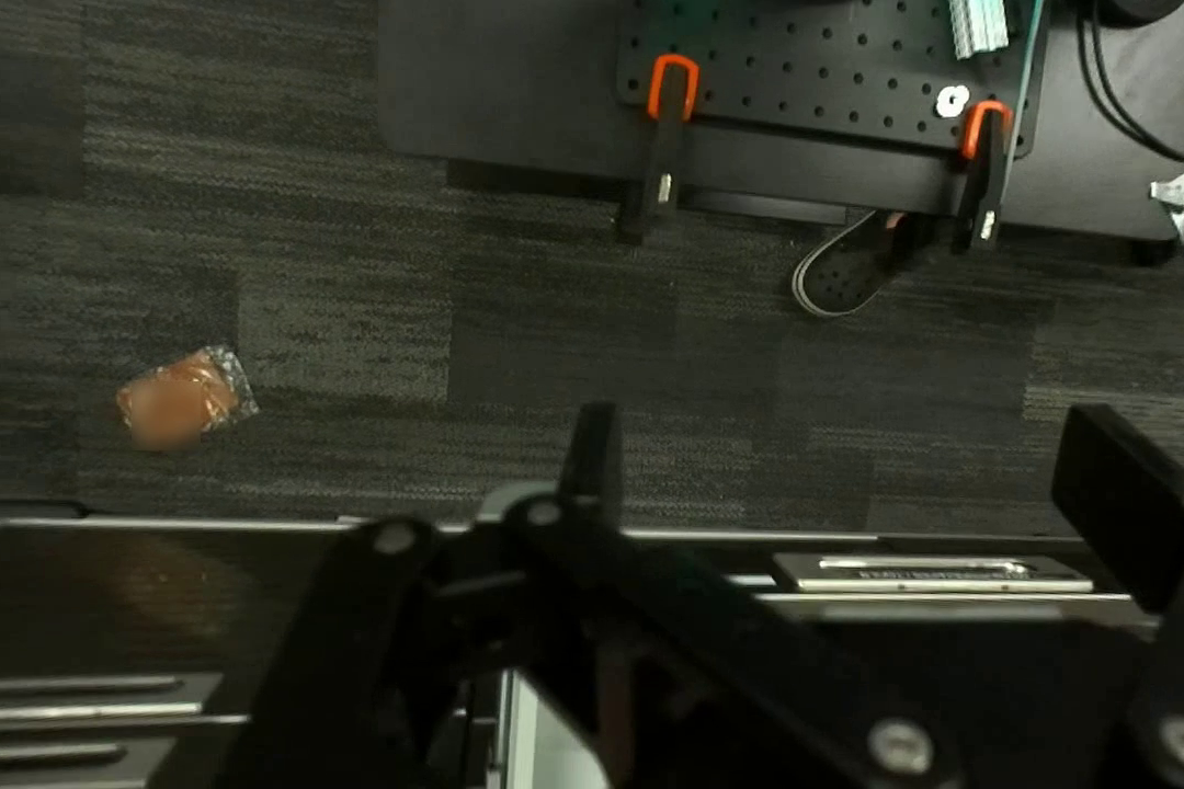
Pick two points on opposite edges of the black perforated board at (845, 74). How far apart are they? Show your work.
True span ≈ 30.3 cm
Edge pixels: (617, 74), (1020, 74)
Span in pixels = 1020 - 617 = 403 px
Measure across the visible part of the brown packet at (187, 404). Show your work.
True span ≈ 11.1 cm
Edge pixels: (171, 365), (200, 433)
Span in pixels = √((200 - 171)² + (433 - 365)²) = 74 px
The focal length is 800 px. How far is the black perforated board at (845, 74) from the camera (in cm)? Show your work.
Depth = focal length × true span / span in pixels = 800 × 30.3 / 403 = 60.1 cm
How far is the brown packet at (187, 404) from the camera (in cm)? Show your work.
Depth = focal length × true span / span in pixels = 800 × 11.1 / 74 = 120.0 cm
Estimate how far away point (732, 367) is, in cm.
143.1
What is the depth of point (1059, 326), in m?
1.580
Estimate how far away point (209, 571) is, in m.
0.989
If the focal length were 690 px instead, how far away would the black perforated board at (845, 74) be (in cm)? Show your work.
Depth = focal length × true span / span in pixels = 690 × 30.3 / 403 = 51.9 cm
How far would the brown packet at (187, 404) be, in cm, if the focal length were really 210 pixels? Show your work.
Depth = focal length × true span / span in pixels = 210 × 11.1 / 74 = 31.5 cm
